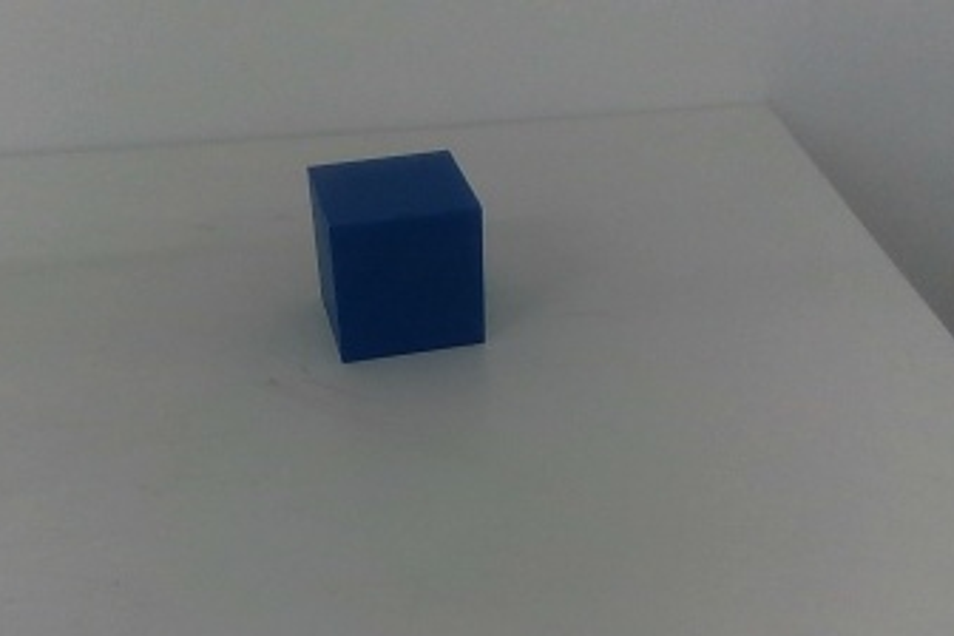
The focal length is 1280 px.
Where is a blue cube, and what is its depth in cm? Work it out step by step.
Position in the image: (398, 254)
Edge pixels: (389, 156), (414, 353)
Span in pixels = sqrt((414 - 389)**2 + (353 - 156)**2) = 199 px
Real span ~ 7.0 cm
Distance = focal length * real span / span in pixels = 1280 * 7.0 / 199 = 45.0 cm
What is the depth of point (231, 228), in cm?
54.3
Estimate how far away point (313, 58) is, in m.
0.603
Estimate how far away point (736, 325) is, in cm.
45.7
